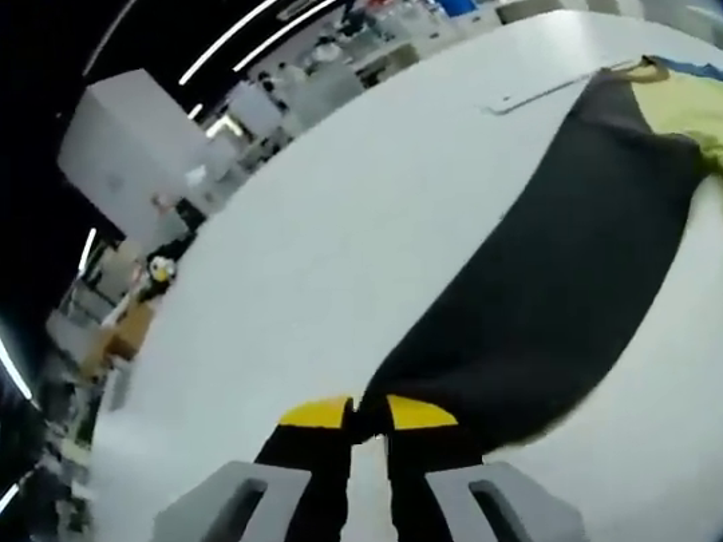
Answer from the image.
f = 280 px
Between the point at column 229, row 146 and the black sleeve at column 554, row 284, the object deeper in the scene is the point at column 229, row 146.
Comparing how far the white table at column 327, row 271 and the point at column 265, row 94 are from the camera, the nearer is the white table at column 327, row 271.
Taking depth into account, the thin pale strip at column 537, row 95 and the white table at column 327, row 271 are 32.9 centimetres apart.
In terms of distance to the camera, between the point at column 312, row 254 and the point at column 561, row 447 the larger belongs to the point at column 312, row 254.
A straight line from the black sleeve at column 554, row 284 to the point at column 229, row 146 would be 242.4 centimetres long.
